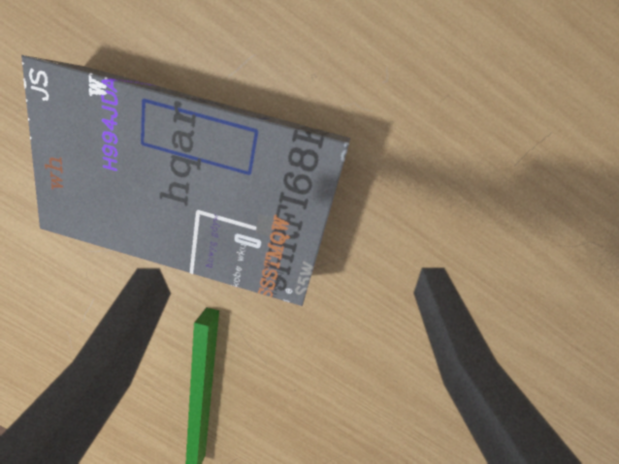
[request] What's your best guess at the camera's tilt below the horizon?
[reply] Approx. 68°
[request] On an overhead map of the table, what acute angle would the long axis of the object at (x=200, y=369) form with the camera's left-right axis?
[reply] Approx. 79°
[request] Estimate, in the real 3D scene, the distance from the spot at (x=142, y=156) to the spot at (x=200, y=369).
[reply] Approx. 15.9 cm
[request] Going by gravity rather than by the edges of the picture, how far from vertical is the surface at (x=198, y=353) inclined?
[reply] Approx. 90°
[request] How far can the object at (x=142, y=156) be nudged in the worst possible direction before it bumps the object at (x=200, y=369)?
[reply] Approx. 5.1 cm
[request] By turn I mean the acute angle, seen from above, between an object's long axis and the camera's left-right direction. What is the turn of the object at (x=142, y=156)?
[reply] Approx. 14°
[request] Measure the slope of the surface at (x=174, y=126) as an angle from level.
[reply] Approx. 0°
